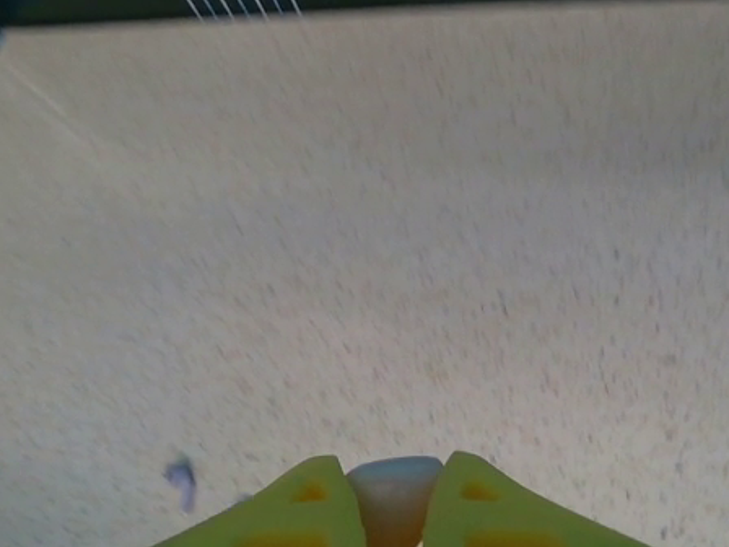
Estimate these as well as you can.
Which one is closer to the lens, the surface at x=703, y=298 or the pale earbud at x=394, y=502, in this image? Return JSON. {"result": "pale earbud at x=394, y=502"}
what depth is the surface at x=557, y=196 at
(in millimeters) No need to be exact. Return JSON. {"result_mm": 435}
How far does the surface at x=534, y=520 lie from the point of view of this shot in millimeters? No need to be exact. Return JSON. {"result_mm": 72}
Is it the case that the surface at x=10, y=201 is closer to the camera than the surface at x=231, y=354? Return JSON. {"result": false}
